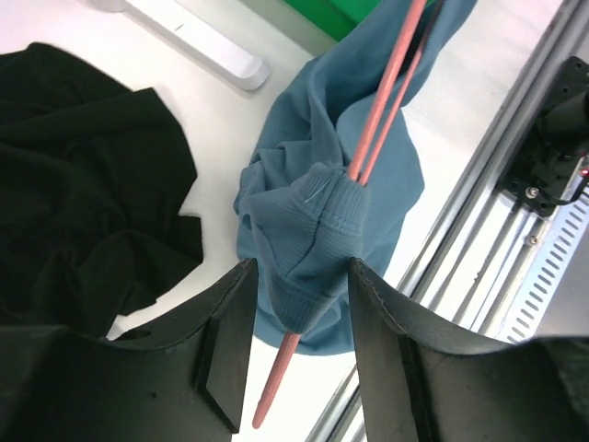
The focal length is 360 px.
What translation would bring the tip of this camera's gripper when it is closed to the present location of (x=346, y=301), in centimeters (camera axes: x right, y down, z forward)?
(4.4, 5.7, 19.2)

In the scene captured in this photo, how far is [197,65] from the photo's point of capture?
0.37 meters

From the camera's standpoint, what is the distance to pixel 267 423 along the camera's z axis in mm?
338

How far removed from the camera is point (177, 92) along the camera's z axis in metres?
0.36

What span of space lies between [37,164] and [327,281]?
28.8 cm

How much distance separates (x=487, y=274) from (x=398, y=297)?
340mm

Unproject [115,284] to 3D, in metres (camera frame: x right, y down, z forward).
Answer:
(-0.153, 0.052, 0.297)

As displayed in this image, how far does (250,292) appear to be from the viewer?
132mm

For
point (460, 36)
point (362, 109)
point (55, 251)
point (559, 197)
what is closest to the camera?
point (362, 109)

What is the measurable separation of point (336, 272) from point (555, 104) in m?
0.42

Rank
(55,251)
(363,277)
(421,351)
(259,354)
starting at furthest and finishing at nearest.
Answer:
(259,354)
(55,251)
(363,277)
(421,351)

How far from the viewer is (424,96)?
0.41m

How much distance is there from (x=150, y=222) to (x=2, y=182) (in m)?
0.12

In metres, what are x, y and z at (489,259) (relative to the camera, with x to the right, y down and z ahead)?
(0.208, 0.041, 0.391)

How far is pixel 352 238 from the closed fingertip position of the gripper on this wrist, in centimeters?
2.4

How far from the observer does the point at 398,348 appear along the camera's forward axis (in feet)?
0.23

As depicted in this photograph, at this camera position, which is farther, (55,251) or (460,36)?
(460,36)

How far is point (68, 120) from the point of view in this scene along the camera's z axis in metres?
0.32

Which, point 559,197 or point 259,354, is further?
point 559,197

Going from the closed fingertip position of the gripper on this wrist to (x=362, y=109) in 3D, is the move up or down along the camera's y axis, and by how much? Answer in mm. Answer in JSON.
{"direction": "up", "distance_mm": 104}

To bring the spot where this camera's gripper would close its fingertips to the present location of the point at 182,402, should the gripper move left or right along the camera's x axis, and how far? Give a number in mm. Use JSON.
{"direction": "left", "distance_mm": 22}

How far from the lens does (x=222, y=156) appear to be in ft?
1.19

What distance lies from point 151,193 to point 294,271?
232 millimetres

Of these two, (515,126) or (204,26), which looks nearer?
(204,26)

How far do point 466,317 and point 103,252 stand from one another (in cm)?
35.8

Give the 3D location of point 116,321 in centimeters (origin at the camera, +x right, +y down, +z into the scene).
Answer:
(-16.8, 9.2, 32.8)

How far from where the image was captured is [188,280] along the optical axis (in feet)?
1.13
